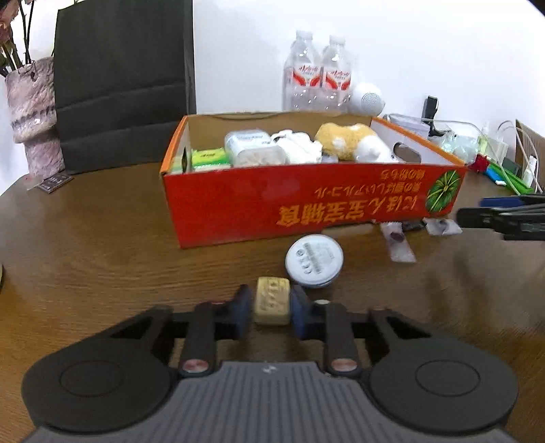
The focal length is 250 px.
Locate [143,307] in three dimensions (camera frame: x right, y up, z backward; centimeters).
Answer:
(-9.0, -5.5, -15.9)

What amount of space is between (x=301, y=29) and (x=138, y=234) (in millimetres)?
444

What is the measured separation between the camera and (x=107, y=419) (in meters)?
0.034

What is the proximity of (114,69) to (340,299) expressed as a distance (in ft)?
1.396

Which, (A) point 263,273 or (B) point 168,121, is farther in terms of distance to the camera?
(B) point 168,121

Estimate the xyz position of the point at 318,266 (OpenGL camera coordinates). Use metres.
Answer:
(0.032, -0.025, -0.172)

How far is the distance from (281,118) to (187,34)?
0.664 ft

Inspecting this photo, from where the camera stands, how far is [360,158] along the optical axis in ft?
1.092

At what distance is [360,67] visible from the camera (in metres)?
0.452

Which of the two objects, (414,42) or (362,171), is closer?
(362,171)

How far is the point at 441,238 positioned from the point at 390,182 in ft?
0.304

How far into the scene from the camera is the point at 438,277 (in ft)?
0.614

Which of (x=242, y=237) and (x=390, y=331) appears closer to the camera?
(x=390, y=331)

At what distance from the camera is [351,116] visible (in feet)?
1.289

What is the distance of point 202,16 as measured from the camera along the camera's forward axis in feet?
1.114

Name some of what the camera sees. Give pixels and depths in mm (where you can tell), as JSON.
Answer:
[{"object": "vase", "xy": [33, 115]}, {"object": "round white tin", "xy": [314, 261], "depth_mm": 175}, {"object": "red cardboard box", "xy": [306, 207], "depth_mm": 211}, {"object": "small beige block", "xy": [273, 305], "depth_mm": 147}, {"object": "black bag", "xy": [122, 82], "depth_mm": 294}, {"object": "plush toy", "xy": [350, 141], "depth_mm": 352}]

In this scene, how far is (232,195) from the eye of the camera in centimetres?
18.7

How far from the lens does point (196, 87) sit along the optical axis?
426 millimetres
